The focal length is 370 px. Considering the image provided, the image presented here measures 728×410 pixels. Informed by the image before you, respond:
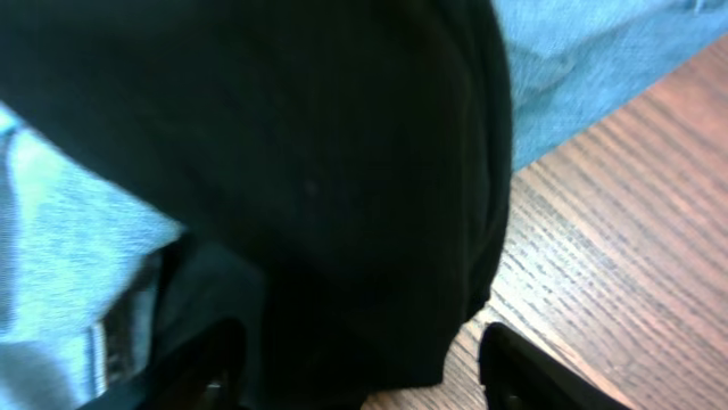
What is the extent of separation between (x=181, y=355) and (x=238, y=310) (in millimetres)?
54

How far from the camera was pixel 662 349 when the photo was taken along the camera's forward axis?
0.160 m

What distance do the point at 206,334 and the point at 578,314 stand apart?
15.6cm

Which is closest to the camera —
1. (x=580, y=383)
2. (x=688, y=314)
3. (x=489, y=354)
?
(x=580, y=383)

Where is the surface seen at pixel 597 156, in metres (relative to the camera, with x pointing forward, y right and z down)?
(0.166, 0.105, -0.022)

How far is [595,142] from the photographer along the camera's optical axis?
0.546 ft

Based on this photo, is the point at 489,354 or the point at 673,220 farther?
the point at 673,220

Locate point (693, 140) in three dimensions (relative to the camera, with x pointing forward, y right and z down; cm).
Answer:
(16.3, 14.6, -2.9)

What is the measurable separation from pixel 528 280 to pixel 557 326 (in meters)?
0.024

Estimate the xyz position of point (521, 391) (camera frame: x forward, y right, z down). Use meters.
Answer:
(0.074, 0.031, 0.037)

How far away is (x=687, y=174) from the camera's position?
0.163 meters

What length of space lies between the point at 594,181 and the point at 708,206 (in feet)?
0.161

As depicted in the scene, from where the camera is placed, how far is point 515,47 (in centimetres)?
13.3

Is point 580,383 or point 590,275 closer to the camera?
point 580,383

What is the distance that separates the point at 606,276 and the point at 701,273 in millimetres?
40

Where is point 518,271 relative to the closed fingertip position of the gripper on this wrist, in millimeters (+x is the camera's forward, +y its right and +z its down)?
(71, 70, -4)

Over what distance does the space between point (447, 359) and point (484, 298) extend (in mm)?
33

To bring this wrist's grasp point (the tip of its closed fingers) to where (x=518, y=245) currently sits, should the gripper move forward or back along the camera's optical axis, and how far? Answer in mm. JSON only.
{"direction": "forward", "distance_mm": 72}

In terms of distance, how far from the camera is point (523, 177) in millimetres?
168

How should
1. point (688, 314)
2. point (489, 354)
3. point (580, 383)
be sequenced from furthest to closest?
point (688, 314), point (489, 354), point (580, 383)

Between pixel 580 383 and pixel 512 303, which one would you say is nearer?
pixel 580 383

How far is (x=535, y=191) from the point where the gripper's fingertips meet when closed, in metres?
0.114

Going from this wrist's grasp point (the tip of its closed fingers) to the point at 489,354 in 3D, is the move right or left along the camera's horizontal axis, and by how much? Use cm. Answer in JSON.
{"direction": "right", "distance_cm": 3.1}

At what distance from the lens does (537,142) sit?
15.5cm

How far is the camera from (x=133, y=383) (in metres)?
0.060

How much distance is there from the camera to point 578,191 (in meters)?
0.166

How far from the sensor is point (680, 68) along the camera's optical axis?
0.539 feet
